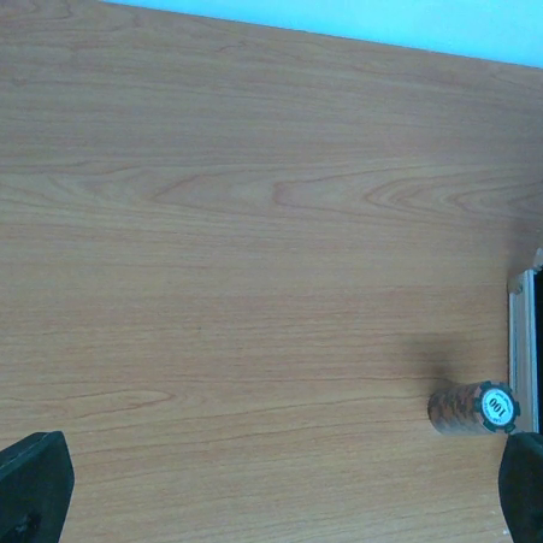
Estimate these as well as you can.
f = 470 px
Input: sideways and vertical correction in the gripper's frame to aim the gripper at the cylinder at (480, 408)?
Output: It's 5.7 inches to the right and 6.0 inches down.
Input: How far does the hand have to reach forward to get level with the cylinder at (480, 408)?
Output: About 8.1 inches.
